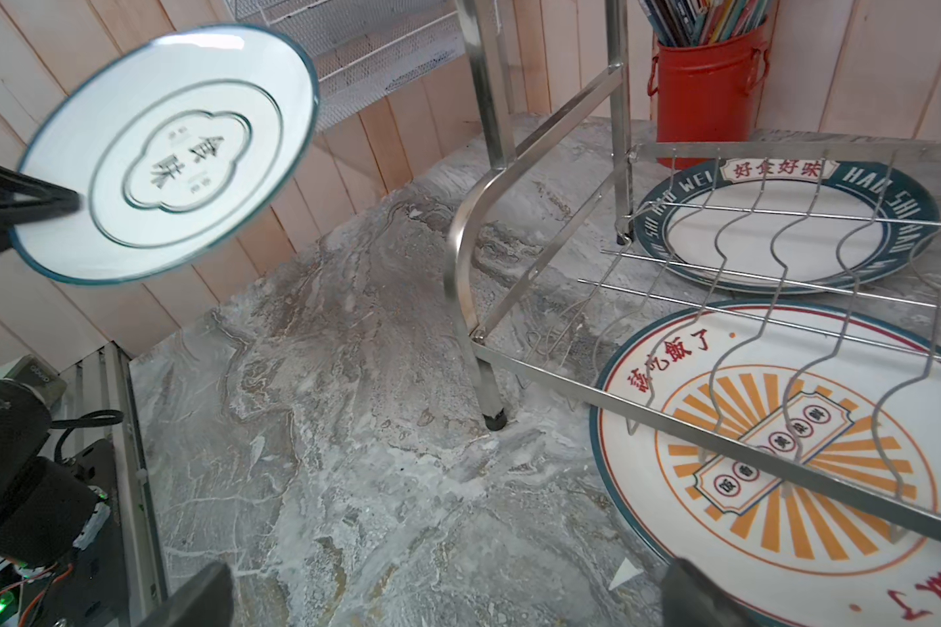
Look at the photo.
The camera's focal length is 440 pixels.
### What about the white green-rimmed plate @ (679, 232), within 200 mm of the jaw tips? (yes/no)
no

